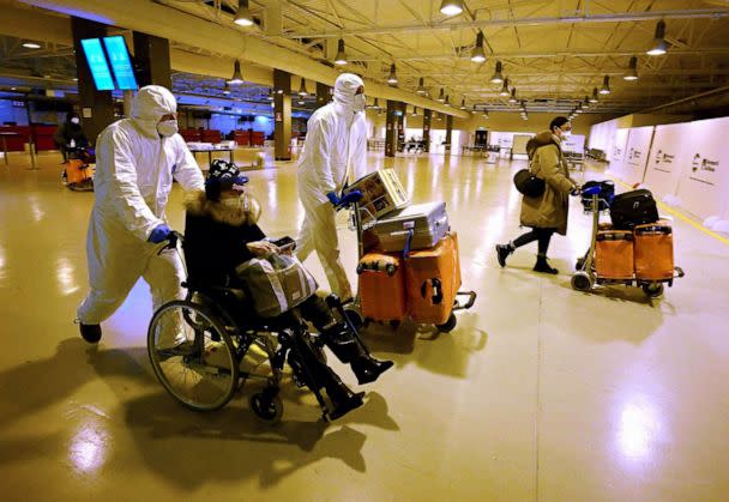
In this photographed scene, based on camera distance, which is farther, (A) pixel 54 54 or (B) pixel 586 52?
(A) pixel 54 54

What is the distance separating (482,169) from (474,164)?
8.65 feet

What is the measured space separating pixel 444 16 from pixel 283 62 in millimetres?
4535

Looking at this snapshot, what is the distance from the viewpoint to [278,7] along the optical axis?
8.71 metres

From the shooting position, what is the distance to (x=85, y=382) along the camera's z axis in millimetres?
2154

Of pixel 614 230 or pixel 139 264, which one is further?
pixel 614 230

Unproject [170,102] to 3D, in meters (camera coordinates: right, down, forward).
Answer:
(-1.01, -0.78, 2.23)

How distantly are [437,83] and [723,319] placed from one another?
18034 mm

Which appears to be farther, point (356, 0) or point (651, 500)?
point (356, 0)

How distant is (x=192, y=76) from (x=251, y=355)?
19.3 metres

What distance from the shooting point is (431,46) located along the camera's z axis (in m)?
12.0

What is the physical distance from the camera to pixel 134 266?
2293 mm

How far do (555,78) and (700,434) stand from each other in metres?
18.0

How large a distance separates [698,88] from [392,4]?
15166 millimetres

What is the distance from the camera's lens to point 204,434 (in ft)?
5.98

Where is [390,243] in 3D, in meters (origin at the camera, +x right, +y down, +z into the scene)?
(0.15, -0.04, 2.47)

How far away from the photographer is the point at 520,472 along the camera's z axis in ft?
5.44

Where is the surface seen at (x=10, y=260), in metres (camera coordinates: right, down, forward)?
(-3.17, 0.09, 3.81)

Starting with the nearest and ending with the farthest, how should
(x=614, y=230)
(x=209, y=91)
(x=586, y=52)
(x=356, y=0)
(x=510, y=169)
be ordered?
1. (x=614, y=230)
2. (x=356, y=0)
3. (x=586, y=52)
4. (x=510, y=169)
5. (x=209, y=91)

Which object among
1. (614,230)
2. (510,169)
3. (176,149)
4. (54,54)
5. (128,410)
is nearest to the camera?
(128,410)

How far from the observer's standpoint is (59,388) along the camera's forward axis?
6.88 ft

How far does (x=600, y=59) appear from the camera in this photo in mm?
12789

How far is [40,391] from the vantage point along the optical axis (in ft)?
6.79
